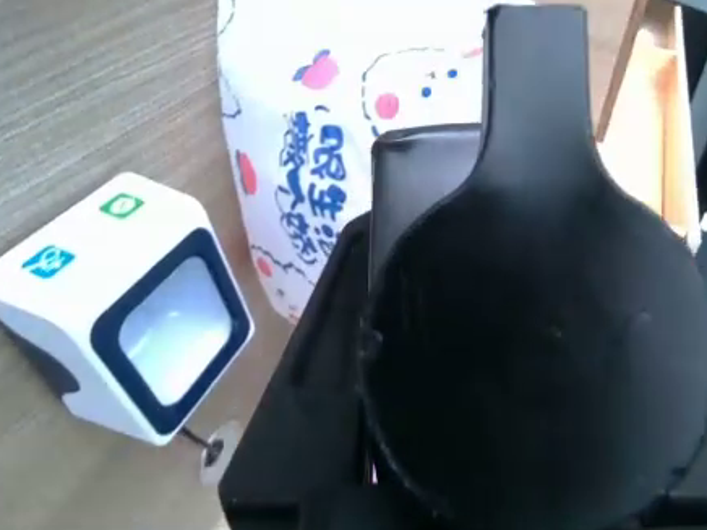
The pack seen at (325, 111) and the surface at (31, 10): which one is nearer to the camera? The surface at (31, 10)
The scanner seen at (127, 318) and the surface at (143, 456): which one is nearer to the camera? The scanner seen at (127, 318)
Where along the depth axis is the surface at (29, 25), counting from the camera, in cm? 23.9 centimeters
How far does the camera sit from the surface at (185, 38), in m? 0.316 meters
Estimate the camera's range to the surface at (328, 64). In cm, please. 30.4 centimeters
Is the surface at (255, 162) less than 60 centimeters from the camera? Yes
